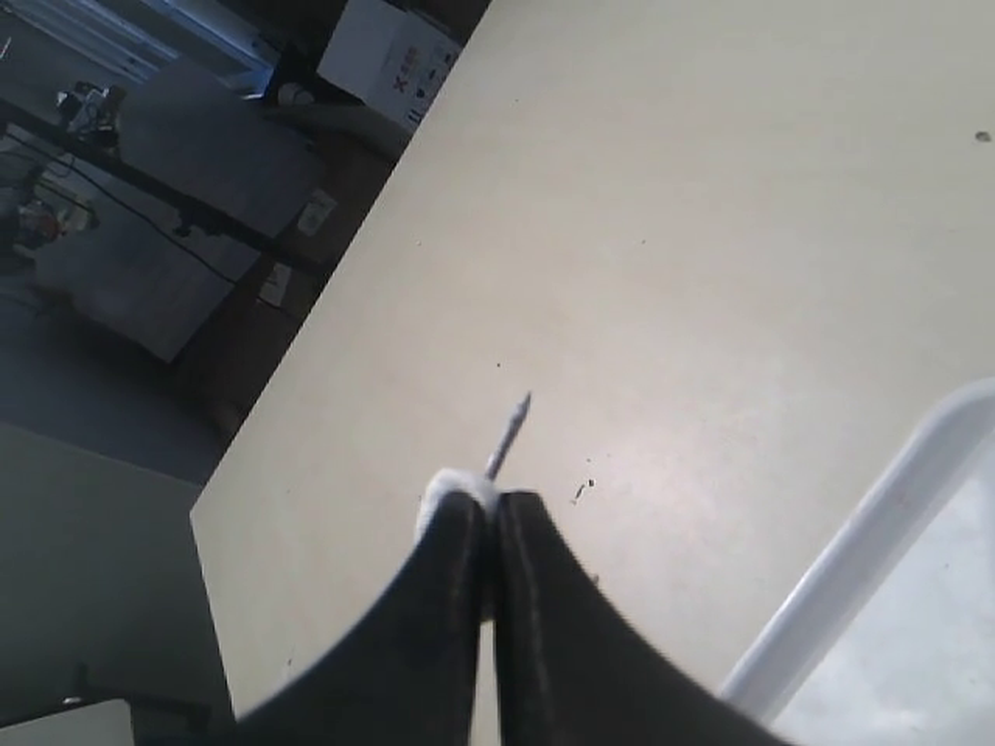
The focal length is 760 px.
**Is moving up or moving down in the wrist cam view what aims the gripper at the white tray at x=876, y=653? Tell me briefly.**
Needs to go down.

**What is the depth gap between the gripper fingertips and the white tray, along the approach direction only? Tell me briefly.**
103 mm or so.

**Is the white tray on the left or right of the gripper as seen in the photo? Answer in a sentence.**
For the white tray, it's right.

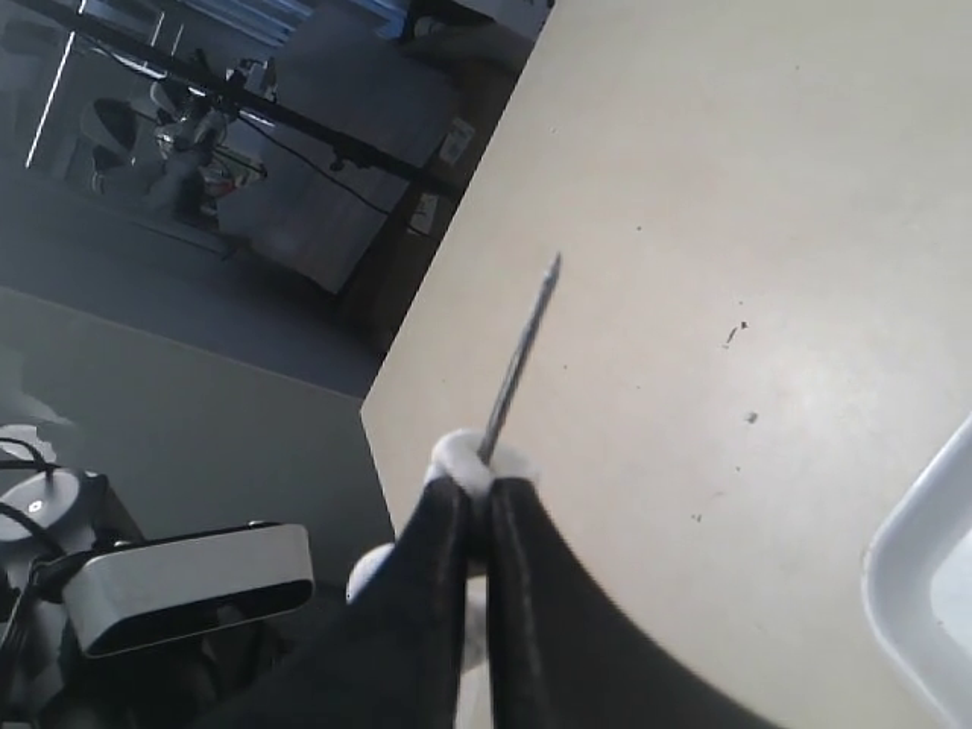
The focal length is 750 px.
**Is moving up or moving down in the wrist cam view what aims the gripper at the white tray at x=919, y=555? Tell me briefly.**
Needs to go down.

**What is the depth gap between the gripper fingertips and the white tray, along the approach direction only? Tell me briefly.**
104 mm or so.

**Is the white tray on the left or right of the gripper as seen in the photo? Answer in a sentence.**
For the white tray, it's right.

